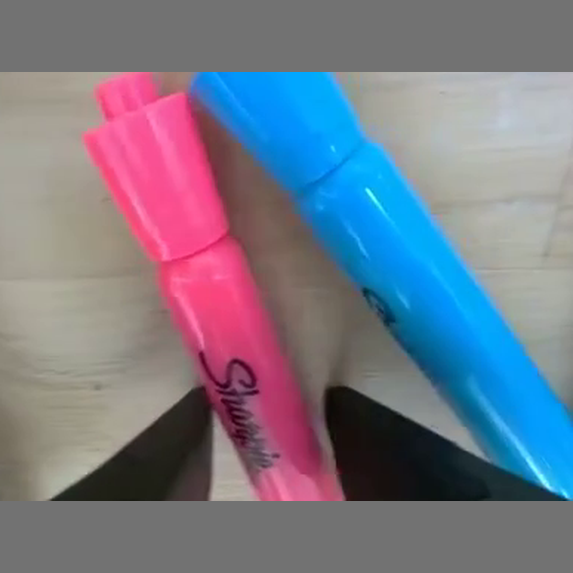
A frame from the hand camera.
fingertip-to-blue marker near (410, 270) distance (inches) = 1.9
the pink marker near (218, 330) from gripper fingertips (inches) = 1.4
